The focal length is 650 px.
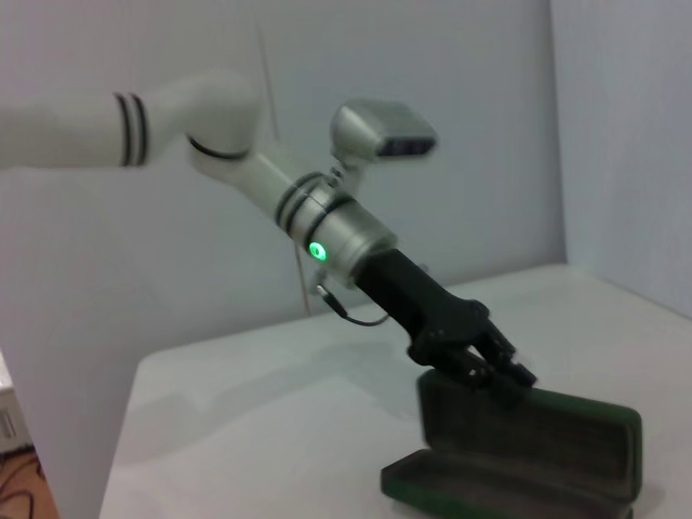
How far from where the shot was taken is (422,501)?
0.466m

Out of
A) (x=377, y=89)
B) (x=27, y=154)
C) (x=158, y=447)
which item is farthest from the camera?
(x=377, y=89)

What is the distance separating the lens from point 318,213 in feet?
1.687

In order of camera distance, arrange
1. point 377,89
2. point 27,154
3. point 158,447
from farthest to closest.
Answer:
1. point 377,89
2. point 158,447
3. point 27,154

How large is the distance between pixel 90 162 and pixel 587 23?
58.5 cm

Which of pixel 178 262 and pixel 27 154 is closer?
pixel 27 154

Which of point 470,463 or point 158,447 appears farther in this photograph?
point 158,447

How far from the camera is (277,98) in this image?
79.4cm

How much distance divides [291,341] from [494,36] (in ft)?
1.509

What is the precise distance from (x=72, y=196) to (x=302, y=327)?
12.75 inches

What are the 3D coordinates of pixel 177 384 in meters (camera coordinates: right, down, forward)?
(-0.201, 0.140, 0.752)

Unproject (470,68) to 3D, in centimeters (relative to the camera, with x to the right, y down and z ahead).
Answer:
(14.8, -24.5, 83.0)

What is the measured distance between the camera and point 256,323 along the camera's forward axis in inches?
34.77

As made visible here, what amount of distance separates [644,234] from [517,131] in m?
0.211

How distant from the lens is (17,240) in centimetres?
79.1

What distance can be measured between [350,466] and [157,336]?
0.409m

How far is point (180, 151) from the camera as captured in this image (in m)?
0.797

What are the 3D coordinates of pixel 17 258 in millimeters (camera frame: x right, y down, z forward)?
(-405, -4, 798)

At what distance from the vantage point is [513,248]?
91.8 centimetres

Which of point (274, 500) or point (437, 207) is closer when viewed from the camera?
point (274, 500)

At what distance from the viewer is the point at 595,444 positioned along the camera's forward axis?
44.4cm

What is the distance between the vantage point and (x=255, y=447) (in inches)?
23.63

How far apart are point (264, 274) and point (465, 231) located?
28.0 centimetres
